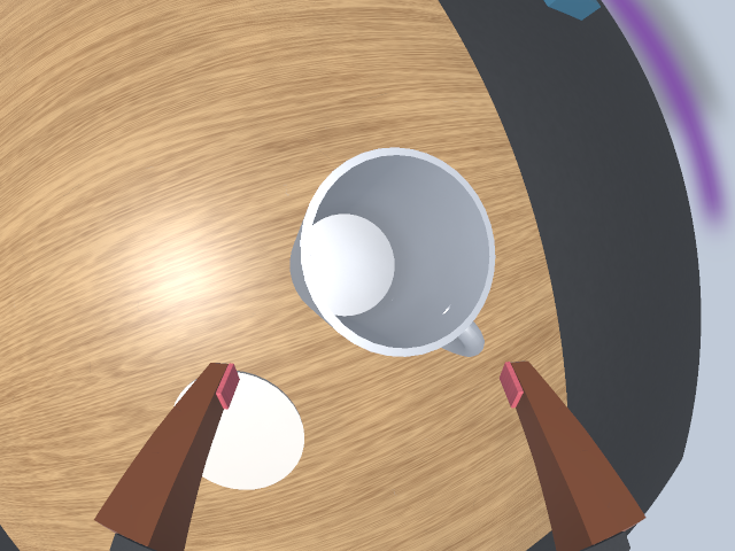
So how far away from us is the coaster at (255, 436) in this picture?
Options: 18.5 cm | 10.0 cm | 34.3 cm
18.5 cm
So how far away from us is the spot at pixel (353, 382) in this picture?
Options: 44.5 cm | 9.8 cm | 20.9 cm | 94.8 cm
20.9 cm
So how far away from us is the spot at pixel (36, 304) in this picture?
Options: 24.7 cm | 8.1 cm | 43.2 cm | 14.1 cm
14.1 cm
